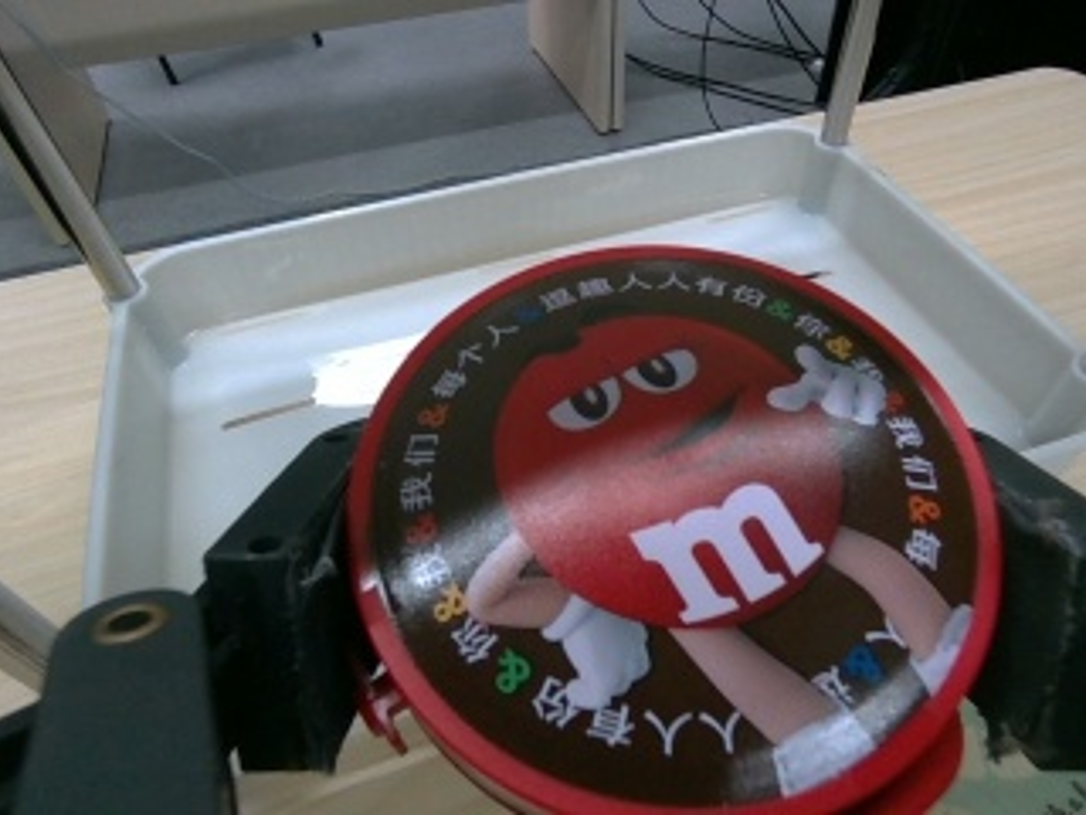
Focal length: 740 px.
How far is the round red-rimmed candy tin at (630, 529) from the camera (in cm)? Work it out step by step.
Real size ≈ 6.6 cm
Opposite edges: (351, 529), (996, 529)
Size in pixels = 996 - 351 = 645 px
Depth = focal length × real size / size in pixels = 740 × 6.6 / 645 = 7.6 cm
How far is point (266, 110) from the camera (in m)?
1.886
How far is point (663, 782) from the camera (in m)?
0.061
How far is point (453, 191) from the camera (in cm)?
31.6
